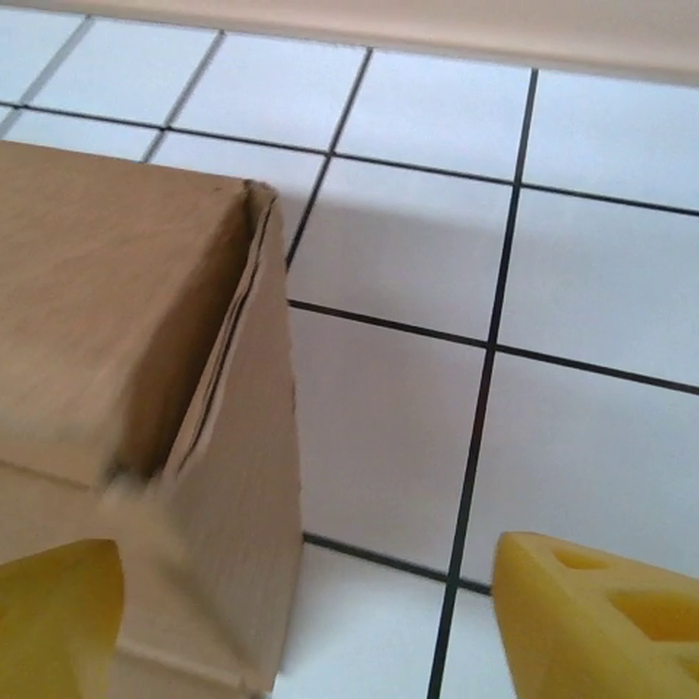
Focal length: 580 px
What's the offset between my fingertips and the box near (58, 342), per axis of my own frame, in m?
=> Left: 0.030 m, up: 0.043 m, back: 0.006 m
